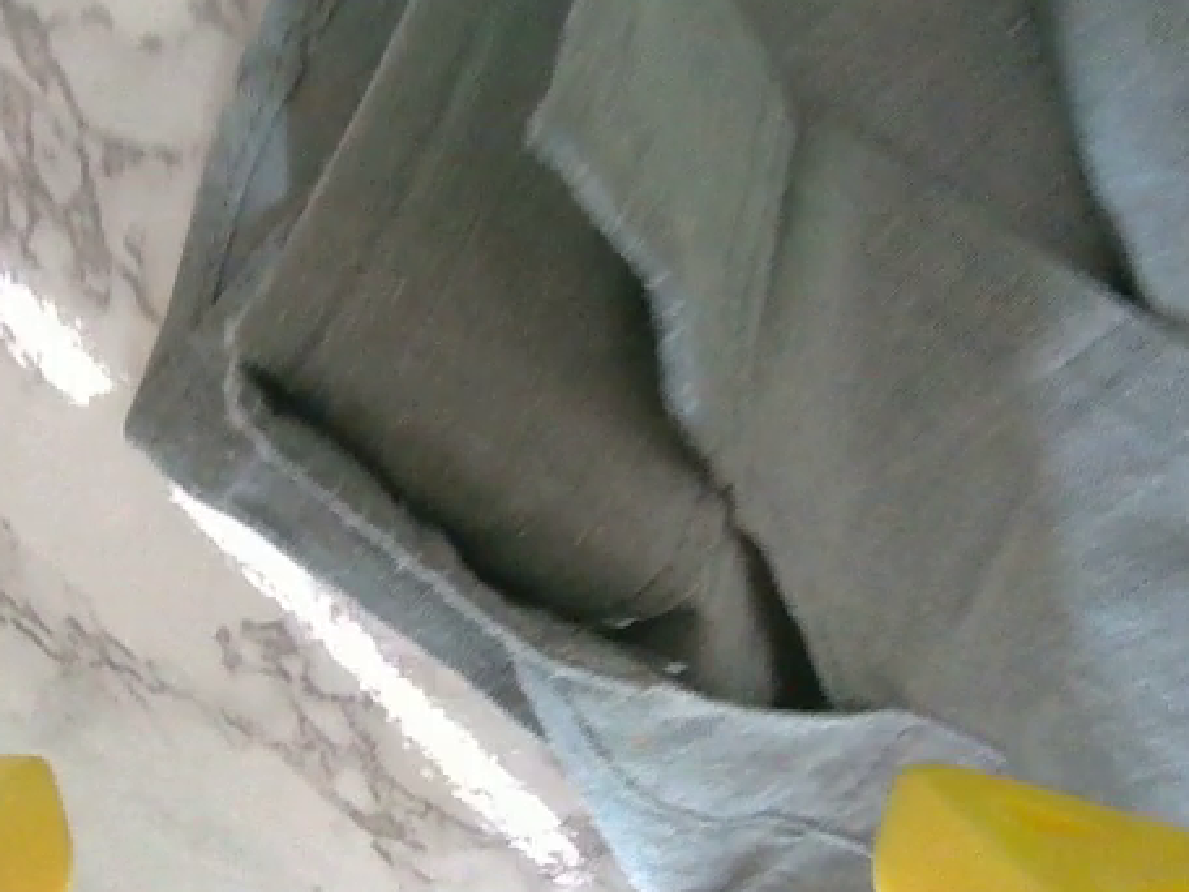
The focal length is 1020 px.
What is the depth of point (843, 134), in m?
0.130
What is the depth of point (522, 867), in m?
0.180
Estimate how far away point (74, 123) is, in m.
0.130
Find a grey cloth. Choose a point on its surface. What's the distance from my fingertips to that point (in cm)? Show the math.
Where the fingertips would meet: pixel (470, 817), depth ≈ 9.5 cm
Grey cloth: pixel (1018, 504), depth ≈ 14.9 cm
Forward = object depth - fingertip depth = 14.9 - 9.5 = 5.4 cm
Right of the fingertips ≈ 8.1 cm
Down from the fingertips ≈ -2.9 cm
Straight-line distance = √(forward² + right² + down²) = √(5.4² + 8.1² + (-2.9)²) = 10.2 cm
